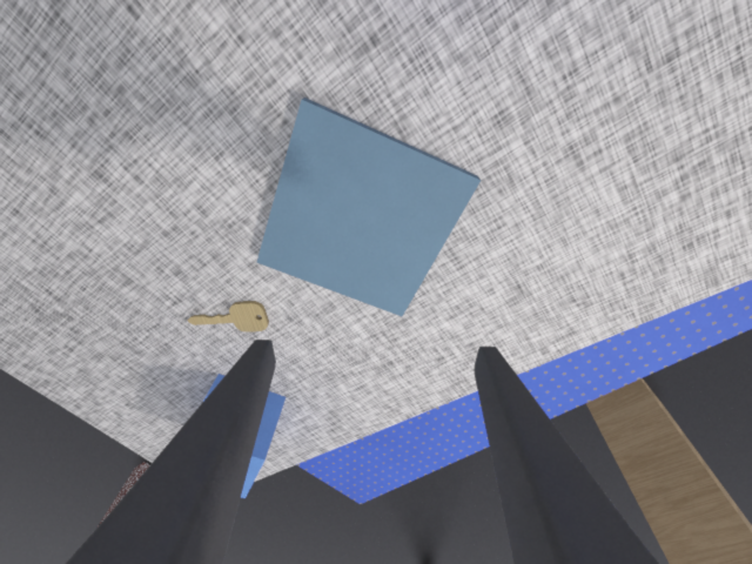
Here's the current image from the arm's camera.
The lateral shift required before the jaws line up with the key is 8.4 cm to the left.
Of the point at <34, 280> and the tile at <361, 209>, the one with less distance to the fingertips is the tile at <361, 209>.
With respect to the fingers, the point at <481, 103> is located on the right.
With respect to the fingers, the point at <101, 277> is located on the left.
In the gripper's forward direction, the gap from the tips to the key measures 9.0 cm.
